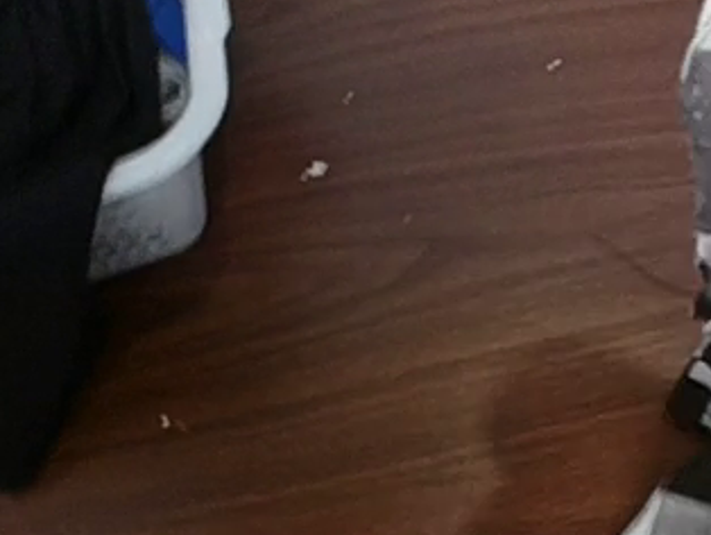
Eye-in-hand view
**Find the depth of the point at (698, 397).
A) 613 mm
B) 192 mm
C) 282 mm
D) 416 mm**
C

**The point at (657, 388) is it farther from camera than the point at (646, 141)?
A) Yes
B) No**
B

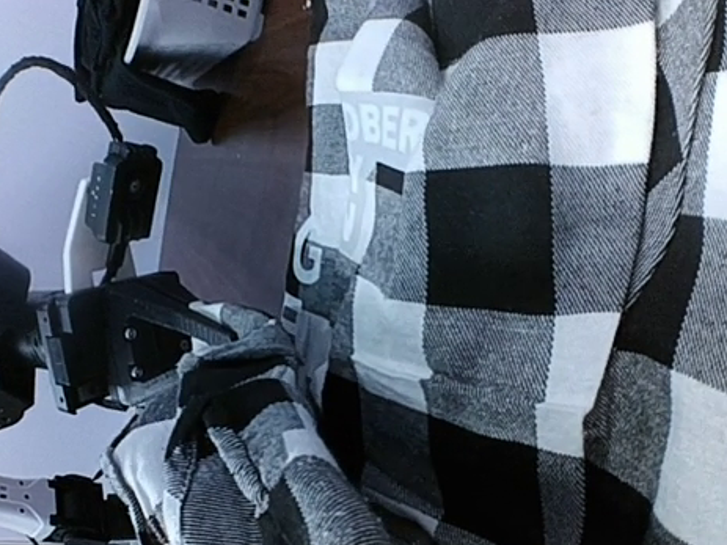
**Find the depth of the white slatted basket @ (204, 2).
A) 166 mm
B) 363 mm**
B

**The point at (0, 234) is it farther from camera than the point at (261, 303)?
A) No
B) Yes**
B

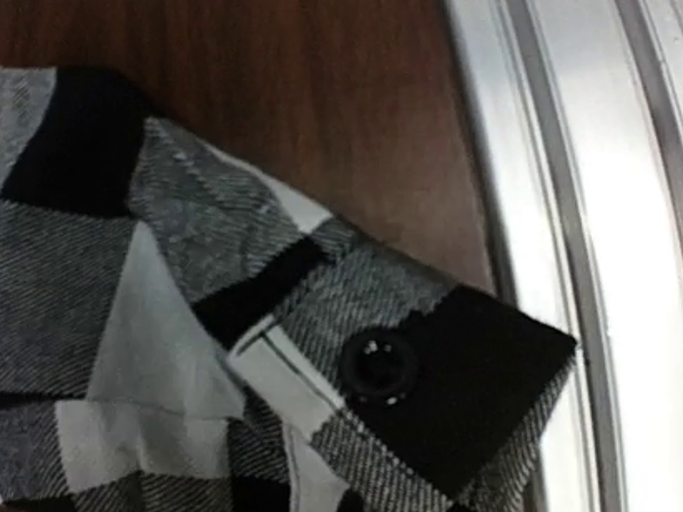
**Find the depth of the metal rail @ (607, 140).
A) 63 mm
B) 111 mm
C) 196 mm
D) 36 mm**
B

